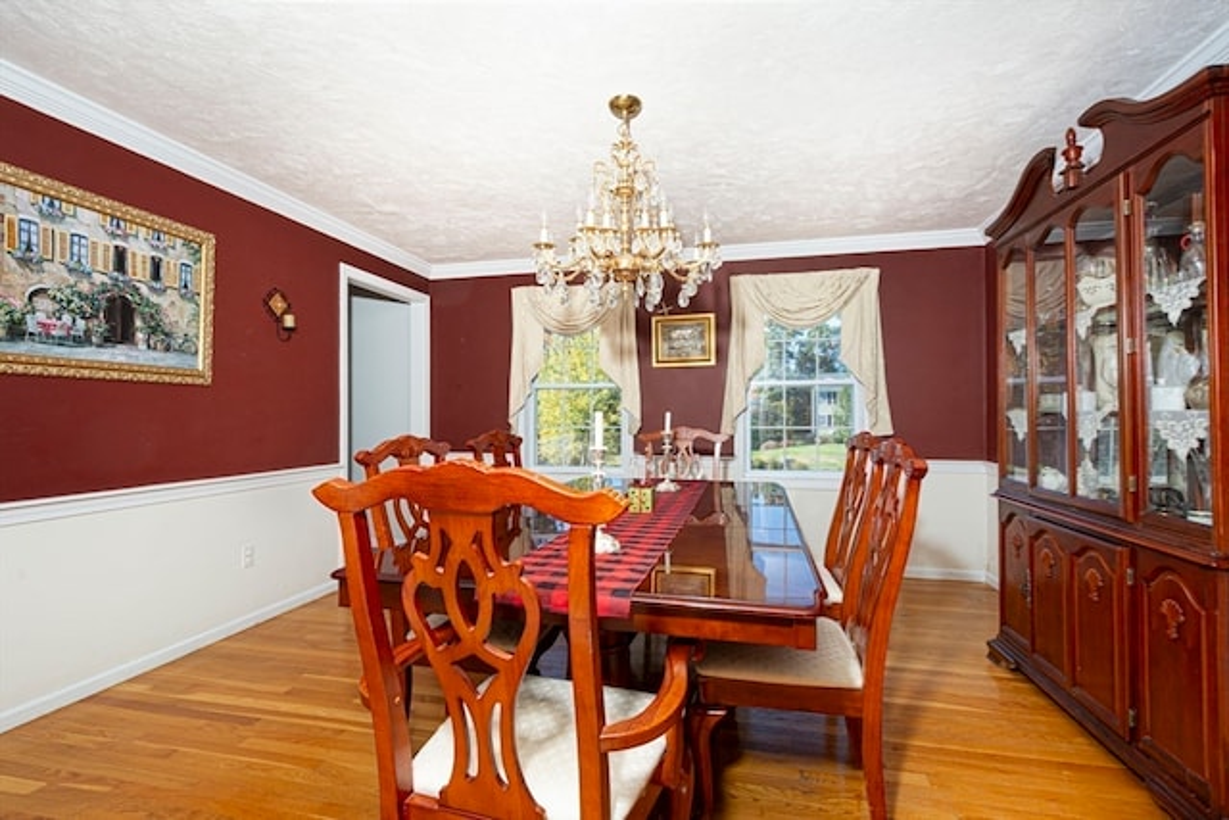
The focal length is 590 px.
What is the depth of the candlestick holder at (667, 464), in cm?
316.2
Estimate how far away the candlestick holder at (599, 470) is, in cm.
195.8
